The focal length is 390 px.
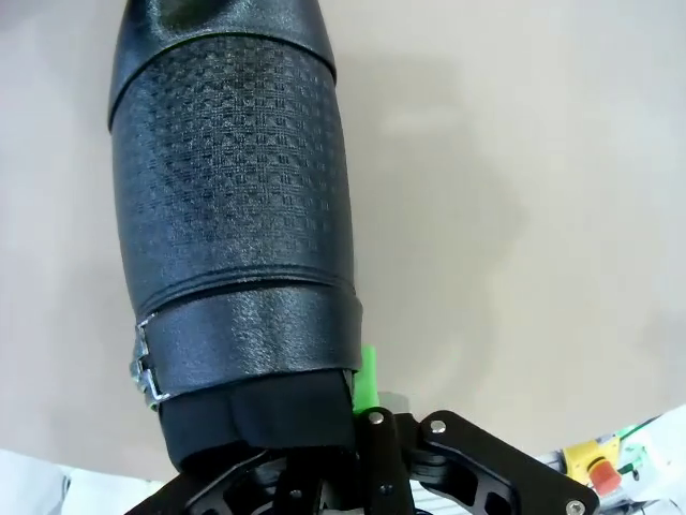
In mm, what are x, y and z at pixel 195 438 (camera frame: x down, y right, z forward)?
(44, -38, 87)

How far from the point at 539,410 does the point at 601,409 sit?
63 mm

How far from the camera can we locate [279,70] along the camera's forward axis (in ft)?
0.346

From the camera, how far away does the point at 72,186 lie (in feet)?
0.512

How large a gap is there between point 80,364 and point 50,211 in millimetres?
96

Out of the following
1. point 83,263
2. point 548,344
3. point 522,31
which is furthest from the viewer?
point 548,344

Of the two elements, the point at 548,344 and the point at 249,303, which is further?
the point at 548,344

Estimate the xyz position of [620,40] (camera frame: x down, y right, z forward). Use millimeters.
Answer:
(-113, 138, 138)

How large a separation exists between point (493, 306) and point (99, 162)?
8.14 inches

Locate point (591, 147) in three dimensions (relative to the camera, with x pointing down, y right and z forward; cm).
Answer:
(-5.7, 12.0, 16.0)

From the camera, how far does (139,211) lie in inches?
3.98

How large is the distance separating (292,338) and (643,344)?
0.251 meters

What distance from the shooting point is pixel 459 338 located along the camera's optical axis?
19.6cm

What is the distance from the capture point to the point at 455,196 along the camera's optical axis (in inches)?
6.61

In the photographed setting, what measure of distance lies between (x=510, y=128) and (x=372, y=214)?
74 millimetres

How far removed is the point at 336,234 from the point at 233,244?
2.9 centimetres

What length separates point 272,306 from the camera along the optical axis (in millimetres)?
94

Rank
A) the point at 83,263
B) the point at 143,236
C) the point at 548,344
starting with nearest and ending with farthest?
the point at 143,236 → the point at 83,263 → the point at 548,344

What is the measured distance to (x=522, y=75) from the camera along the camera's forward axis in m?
0.147

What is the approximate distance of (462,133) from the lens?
6.19 inches

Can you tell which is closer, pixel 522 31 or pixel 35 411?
pixel 522 31

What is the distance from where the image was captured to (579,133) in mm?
157

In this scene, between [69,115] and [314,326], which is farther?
[69,115]
